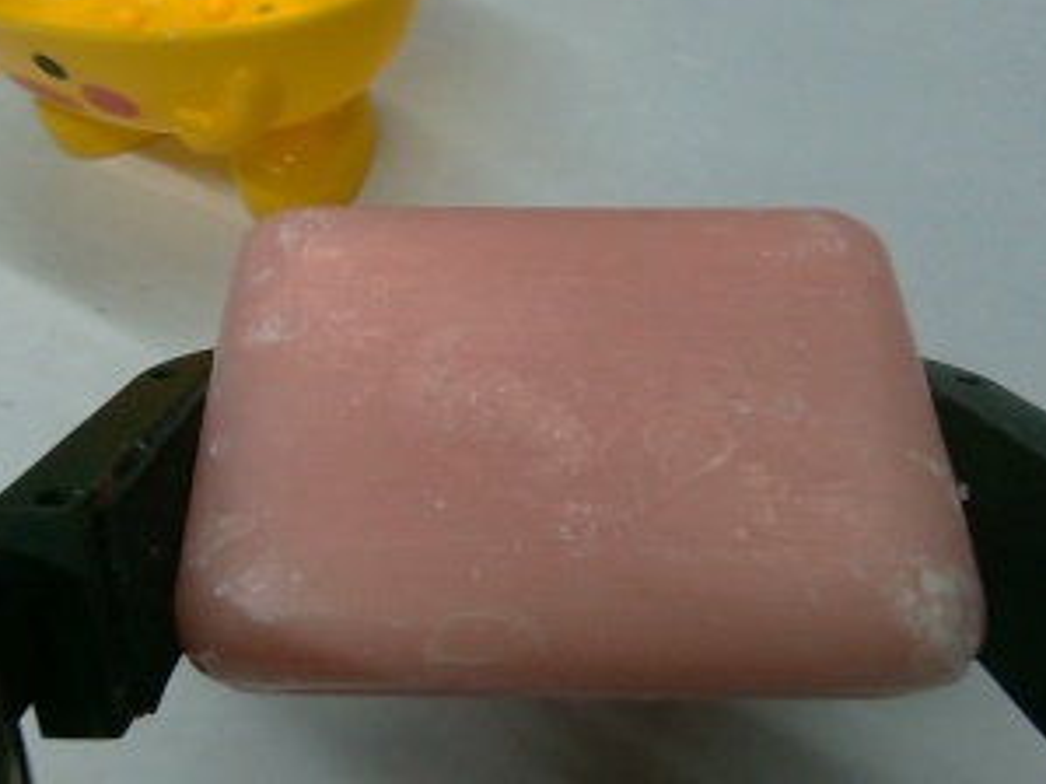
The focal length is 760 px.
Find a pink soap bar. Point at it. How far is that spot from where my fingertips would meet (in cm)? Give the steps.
Where the fingertips would meet: at (548, 407), depth ≈ 11.2 cm
Pink soap bar: at (575, 481), depth ≈ 6.7 cm
Ahead = object depth - fingertip depth = 6.7 - 11.2 = -4.5 cm
Right of the fingertips ≈ -0.1 cm
Down from the fingertips ≈ 0.4 cm
Total distance = √(ahead² + right² + down²) = √((-4.5)² + (-0.1)² + 0.4²) = 4.5 cm
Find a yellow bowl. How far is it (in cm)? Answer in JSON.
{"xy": [218, 43], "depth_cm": 12.2}
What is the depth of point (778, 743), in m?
0.117
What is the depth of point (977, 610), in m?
0.063
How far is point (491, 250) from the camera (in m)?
0.079
